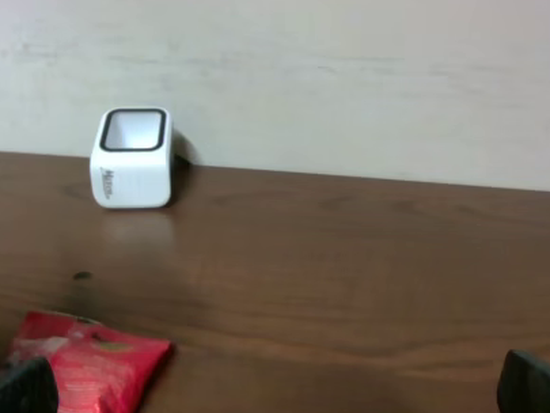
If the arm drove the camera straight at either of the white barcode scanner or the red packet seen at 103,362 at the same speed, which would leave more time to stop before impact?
The white barcode scanner
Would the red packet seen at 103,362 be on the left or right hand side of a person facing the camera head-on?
Right
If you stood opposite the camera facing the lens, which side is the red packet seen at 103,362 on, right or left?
Right
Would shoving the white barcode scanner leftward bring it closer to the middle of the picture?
No
